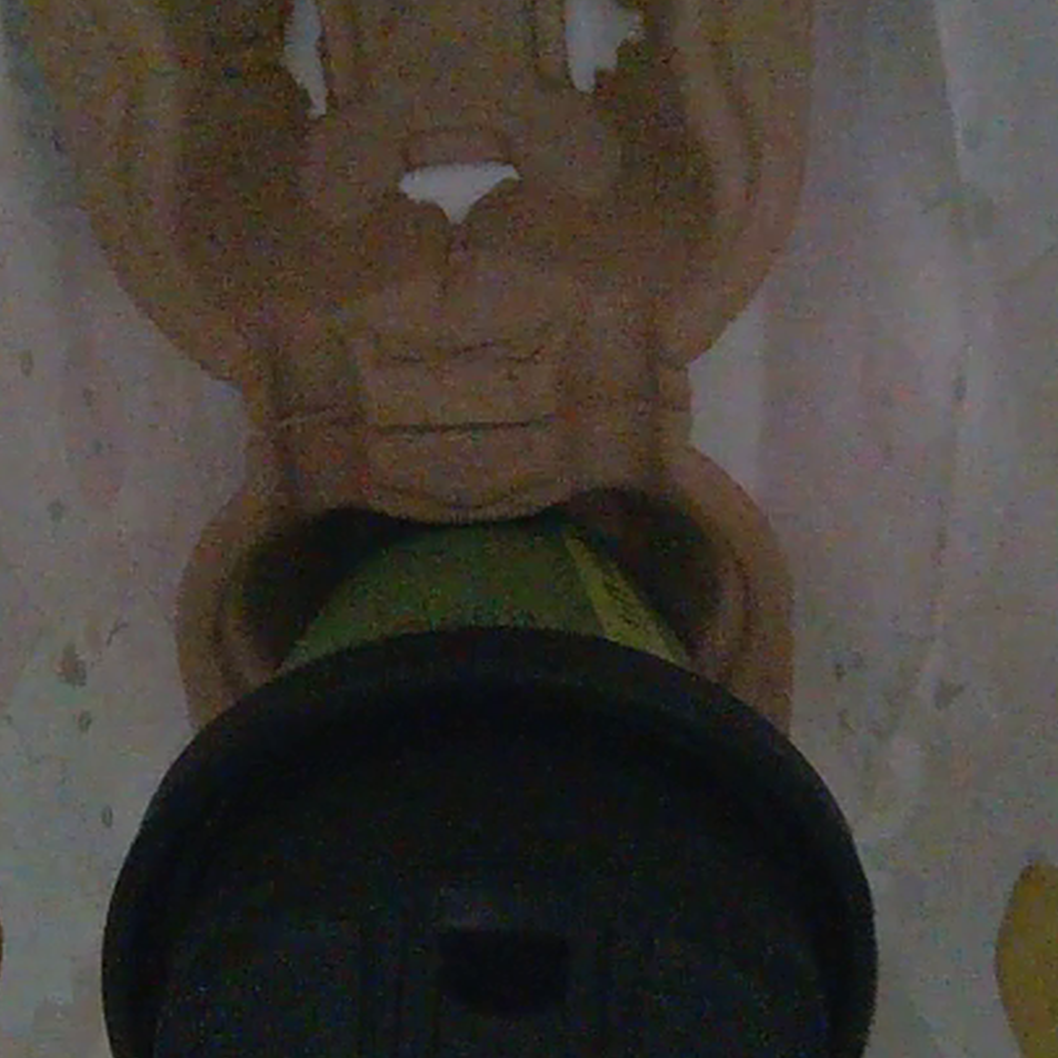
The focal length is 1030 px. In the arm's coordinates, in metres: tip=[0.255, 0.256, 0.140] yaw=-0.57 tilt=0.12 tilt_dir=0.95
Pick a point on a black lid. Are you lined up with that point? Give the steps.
Black lid: at (483, 897)
Spot straight below the gripper: (502, 913)
Error right in the image ≈ -0.002 m
Error up in the image ≈ 0.003 m
Image right, in the arm's axes = (cos(yaw), sin(yaw)) = (cos(-0.57), sin(-0.57)) = (0.842, -0.540)
Image up, in the arm's axes = (-sin(yaw), cos(yaw)) = (0.540, 0.842)
Move = error right * image right + error up * image up = -0.002 * (0.842, -0.540) + 0.003 * (0.540, 0.842) = (0.000, 0.004) m
Target = tip + move = (0.255, 0.256) + (0.000, 0.004) = (0.255, 0.260) m
Length of the move = sqrt(0.000^2 + 0.004^2) = 0.004 m
Lined up (within 0.02 m)? 0.004 < 0.02, so yes
